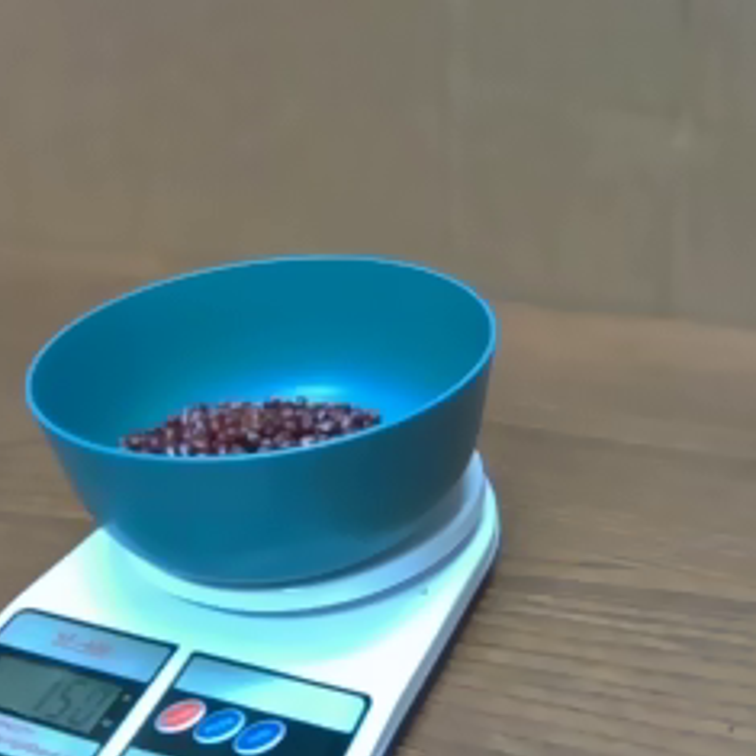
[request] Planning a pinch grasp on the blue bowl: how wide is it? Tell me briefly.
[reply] Around 13.6 centimeters, I'd say.
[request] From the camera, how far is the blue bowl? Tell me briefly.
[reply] Roughly 45.2 centimeters.
